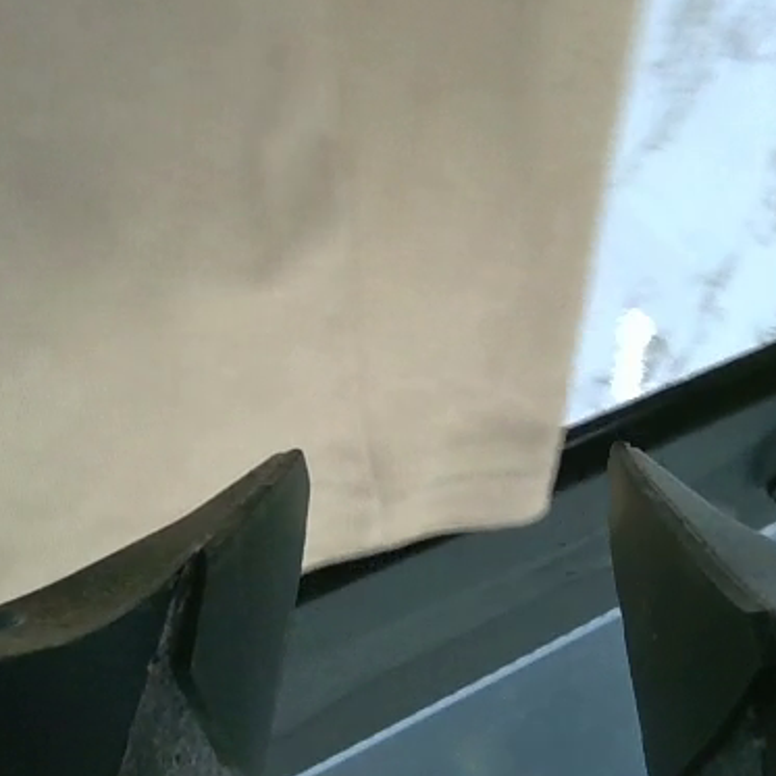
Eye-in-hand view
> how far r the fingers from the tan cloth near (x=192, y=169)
8.4 cm
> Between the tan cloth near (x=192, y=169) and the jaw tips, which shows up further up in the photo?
the tan cloth near (x=192, y=169)
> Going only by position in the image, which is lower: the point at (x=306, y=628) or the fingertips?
the point at (x=306, y=628)
